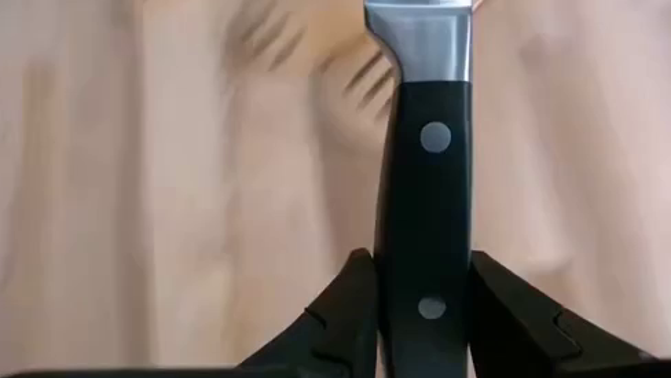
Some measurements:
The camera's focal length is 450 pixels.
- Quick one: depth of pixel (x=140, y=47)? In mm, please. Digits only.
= 265
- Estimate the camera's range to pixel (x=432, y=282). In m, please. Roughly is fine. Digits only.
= 0.09
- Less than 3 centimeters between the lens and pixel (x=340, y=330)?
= no
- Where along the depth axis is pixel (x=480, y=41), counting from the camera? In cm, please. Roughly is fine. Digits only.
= 28
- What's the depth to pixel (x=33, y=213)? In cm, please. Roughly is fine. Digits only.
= 24
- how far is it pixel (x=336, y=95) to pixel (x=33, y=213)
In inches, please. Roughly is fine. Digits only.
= 7
